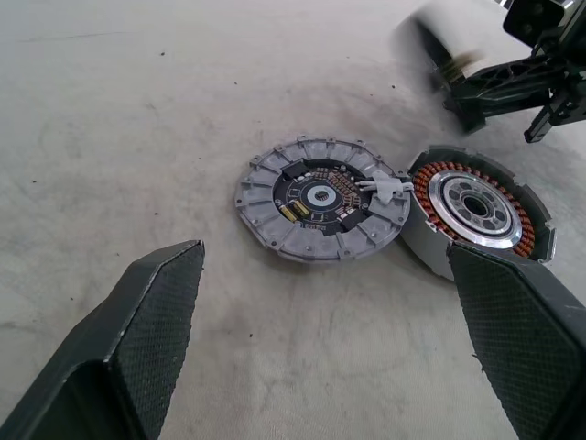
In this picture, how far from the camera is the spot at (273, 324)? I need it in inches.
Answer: 6.5 inches
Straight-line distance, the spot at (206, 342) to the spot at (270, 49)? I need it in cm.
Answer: 25.4 centimeters
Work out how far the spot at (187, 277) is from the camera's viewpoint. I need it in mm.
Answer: 91 millimeters
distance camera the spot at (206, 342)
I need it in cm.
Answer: 15.4 centimeters
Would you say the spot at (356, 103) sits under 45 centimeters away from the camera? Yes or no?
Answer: Yes
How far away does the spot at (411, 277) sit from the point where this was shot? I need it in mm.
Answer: 199 millimeters
